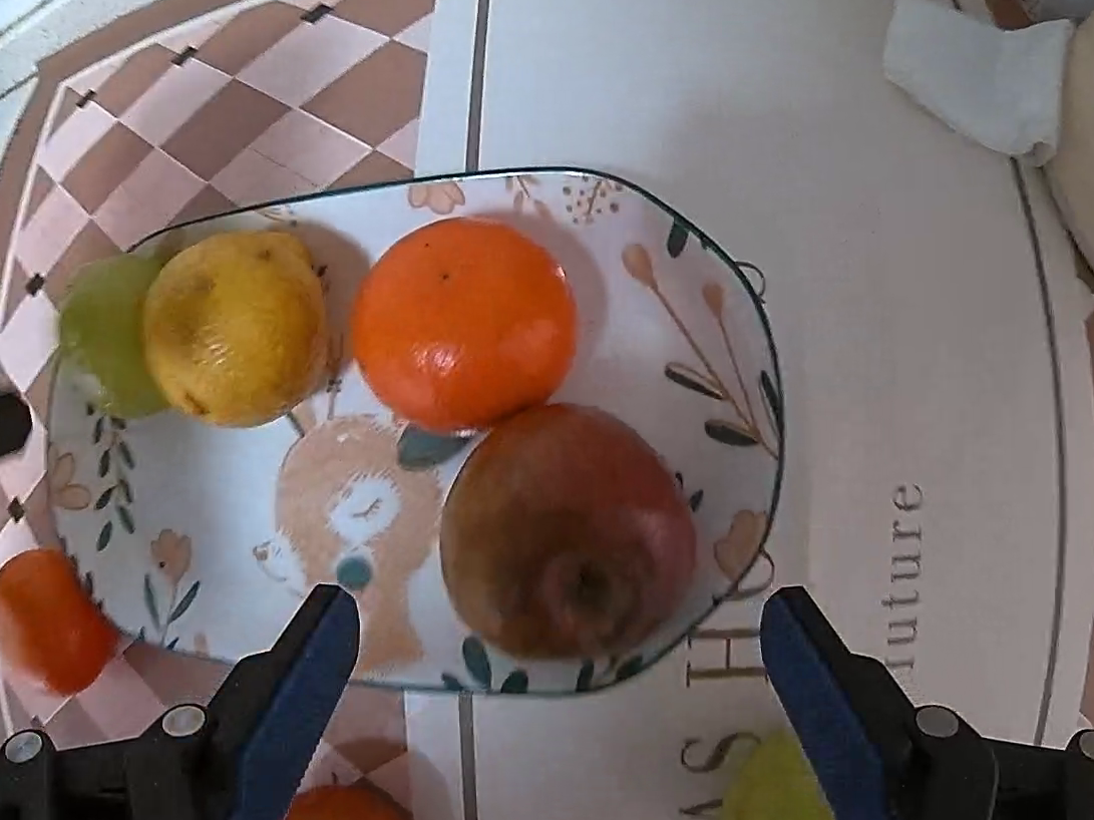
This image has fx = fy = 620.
Tell me which of the patterned plate and the red apple at [568, 531] sits nearer to the lens. Tell me briefly.
=> Looks like the red apple.
Please work out how wide the red apple at [568, 531] is. Measure in centimetres. A rough figure will do. Tell me briefly.
=> Roughly 6cm.
What's the range from the camera to the green apple at [101, 341] in centimetres? A rough figure will do. Tell me briefly.
=> Approximately 16cm.
Say the depth of the tissue. Measure in centimetres. A rough figure will do. Answer in a sentence.
=> It's roughly 18cm from the lens.
Checking: how far is the lemon at [237, 331] from the red apple at [568, 531] in centimetres? A rough figure will do. Answer in a sentence.
=> They're about 10cm apart.
please estimate depth for the lemon
Measure in centimetres. A rough figure will do. Answer in a sentence.
=> I'd say 15cm.
